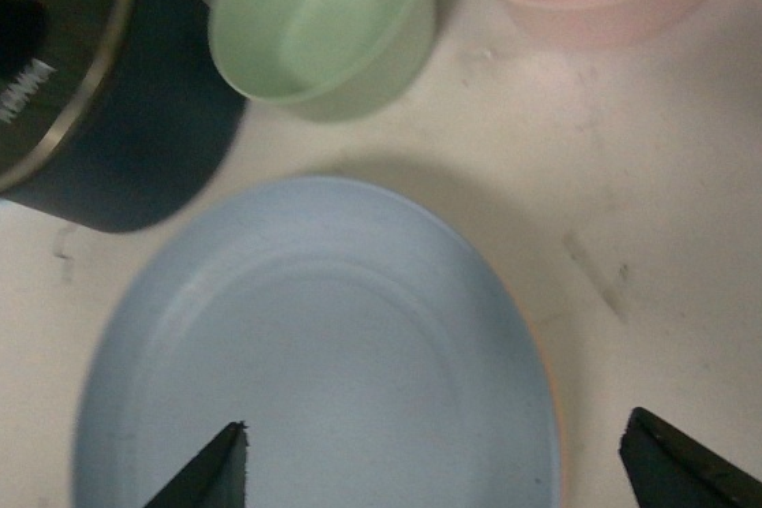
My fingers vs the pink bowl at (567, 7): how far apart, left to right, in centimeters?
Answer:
Right: 6.4 cm.
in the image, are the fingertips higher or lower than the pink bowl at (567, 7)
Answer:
Lower.
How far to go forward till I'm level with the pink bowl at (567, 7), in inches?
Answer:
~5.8 in.
